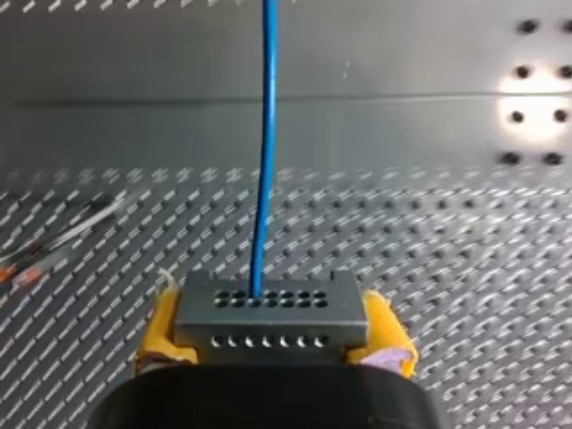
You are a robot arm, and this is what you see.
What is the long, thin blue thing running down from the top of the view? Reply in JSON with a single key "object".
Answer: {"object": "cable"}
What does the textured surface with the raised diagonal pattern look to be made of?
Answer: Shiny metal
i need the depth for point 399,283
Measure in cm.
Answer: 43.6 centimeters
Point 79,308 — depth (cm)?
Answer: 45.5 centimeters
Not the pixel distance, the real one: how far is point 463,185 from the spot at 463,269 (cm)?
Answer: 6.7 centimeters
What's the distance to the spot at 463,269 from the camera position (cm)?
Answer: 43.1 centimeters
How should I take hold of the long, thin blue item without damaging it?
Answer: Grip gently, avoid sharp bends
